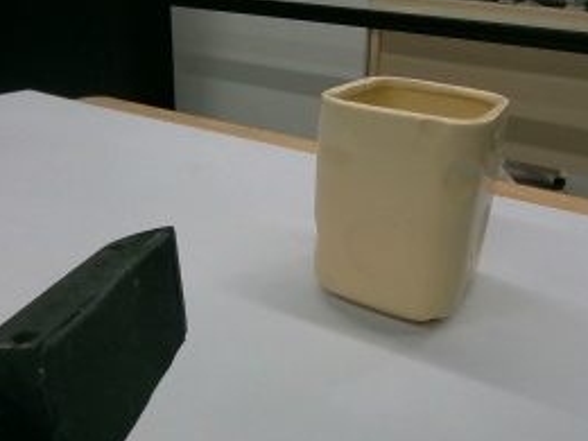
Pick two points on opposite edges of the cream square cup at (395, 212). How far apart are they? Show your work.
Physical span: about 13.0 cm
Edge pixels: (378, 309), (419, 82)
Span in the image = sqrt((419 - 378)^2 + (309 - 82)^2) = 231 px
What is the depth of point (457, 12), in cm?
120.3
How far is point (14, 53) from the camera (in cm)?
126.6
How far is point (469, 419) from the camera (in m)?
0.202
